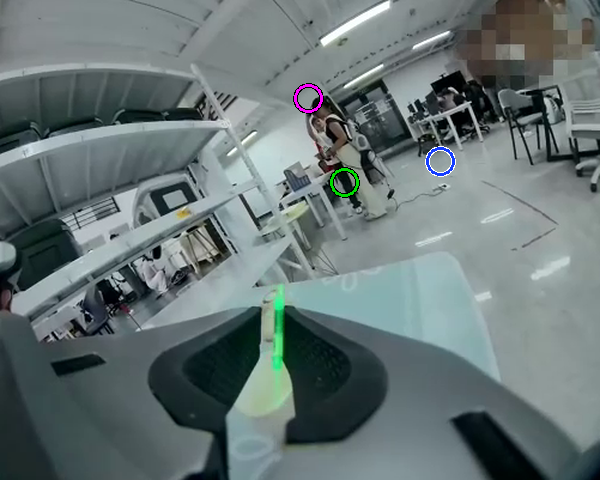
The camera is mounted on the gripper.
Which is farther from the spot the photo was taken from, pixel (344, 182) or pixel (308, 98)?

My answer is pixel (308, 98).

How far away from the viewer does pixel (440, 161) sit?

266 cm, roughly.

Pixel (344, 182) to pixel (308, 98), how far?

Roughly 259 cm.

